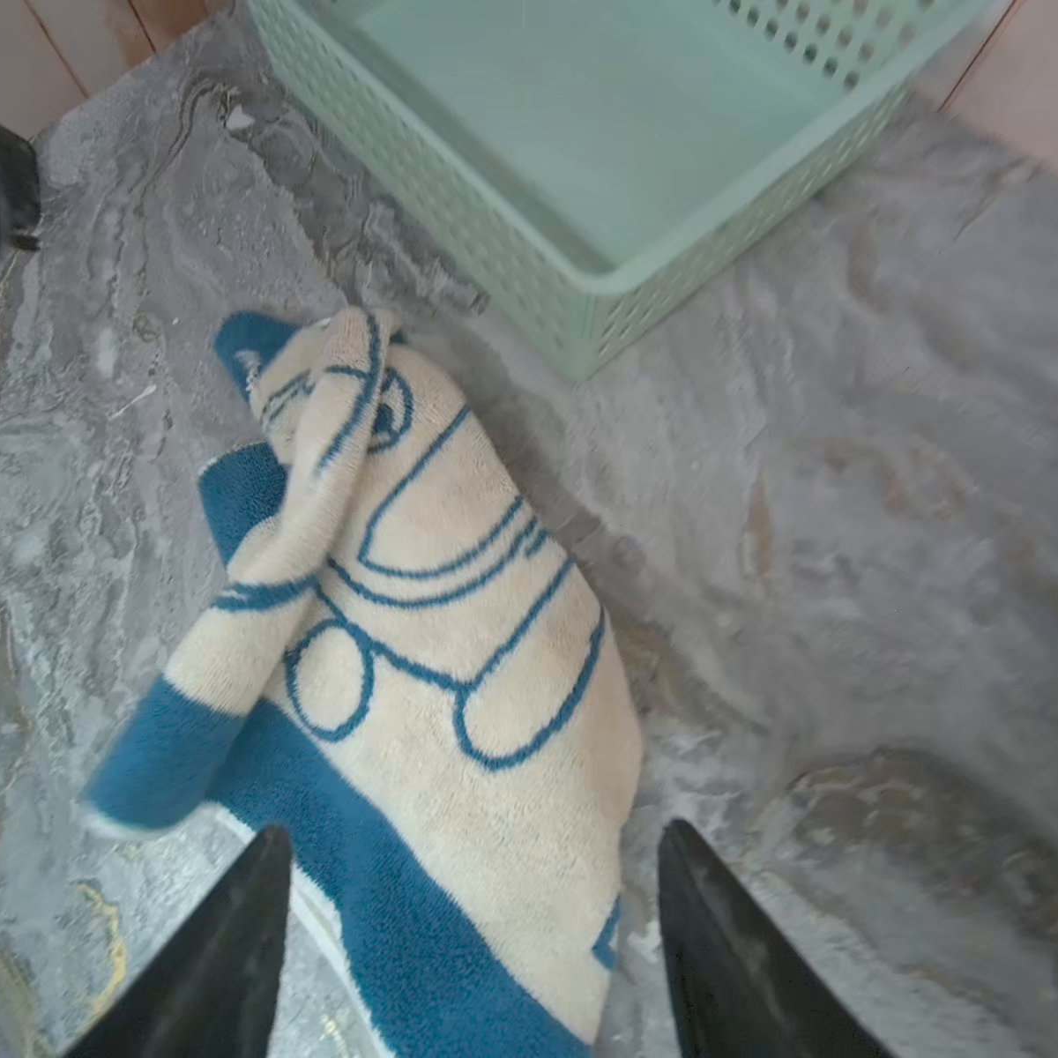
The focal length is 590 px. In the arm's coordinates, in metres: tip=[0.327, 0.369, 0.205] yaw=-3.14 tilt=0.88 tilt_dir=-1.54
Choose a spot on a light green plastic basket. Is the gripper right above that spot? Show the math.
Light green plastic basket: at (593, 141)
Where the gripper would land: (485, 824)
Error right in the image ~ 0.072 m
Error up in the image ~ 0.355 m
Image right, in the arm's axes = (cos(yaw), sin(yaw)) = (cos(-3.14), sin(-3.14)) = (-1.000, -0.002)
Image up, in the arm's axes = (-sin(yaw), cos(yaw)) = (0.002, -1.000)
Move = error right * image right + error up * image up = 0.072 * (-1.000, -0.002) + 0.355 * (0.002, -1.000) = (-0.071, -0.355) m
New position = tip + move = (0.327, 0.369) + (-0.071, -0.355) = (0.256, 0.014) m
Length of the move = sqrt((-0.071)**2 + (-0.355)**2) = 0.362 m
Lined up (within 0.02 m)? 0.362 >= 0.02, so no
